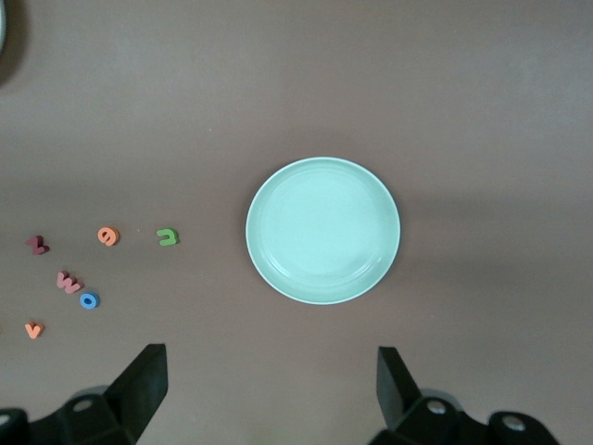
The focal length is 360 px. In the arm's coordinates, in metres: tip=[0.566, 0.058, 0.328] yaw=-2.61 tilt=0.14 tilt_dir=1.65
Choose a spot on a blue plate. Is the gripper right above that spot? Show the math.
Blue plate: pixel (321, 231)
Where the gripper would land: (302, 211)
Gap right in the image ≈ 0.025 m
Gap up in the image ≈ -0.026 m
Image right, in the arm's axes = (cos(yaw), sin(yaw)) = (cos(-2.61), sin(-2.61)) = (-0.862, -0.507)
Image up, in the arm's axes = (-sin(yaw), cos(yaw)) = (0.507, -0.862)
Move = gap right × image right + gap up × image up = 0.025 × (-0.862, -0.507) + (-0.026) × (0.507, -0.862) = (-0.035, 0.010) m
Goal = tip + move = (0.566, 0.058) + (-0.035, 0.010) = (0.531, 0.068) m
Length of the move = √((-0.035)² + 0.010²) = 0.036 m
Lined up (within 0.02 m)? 0.036 ≥ 0.02, so no
